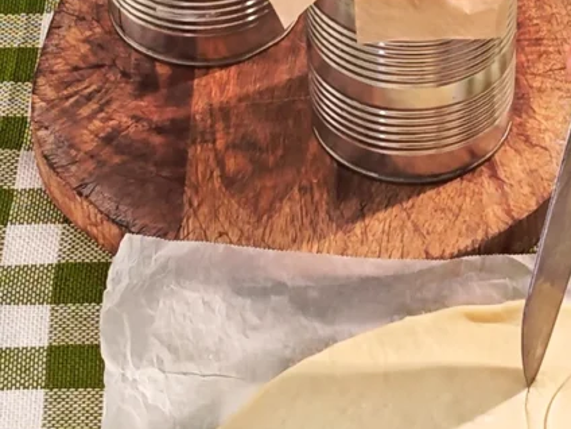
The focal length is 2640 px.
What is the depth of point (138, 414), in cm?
118.5
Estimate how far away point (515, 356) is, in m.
1.209
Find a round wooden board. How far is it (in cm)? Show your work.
Pixel: (272, 149)
Opposite edges: (32, 127), (558, 161)
Apparent size = √((558 - 32)² + (161 - 127)²) = 527 px
Actual size ≈ 25.3 cm
Depth = focal length · actual size / apparent size = 2640 · 25.3 / 527 = 126.7 cm
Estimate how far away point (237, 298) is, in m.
1.223
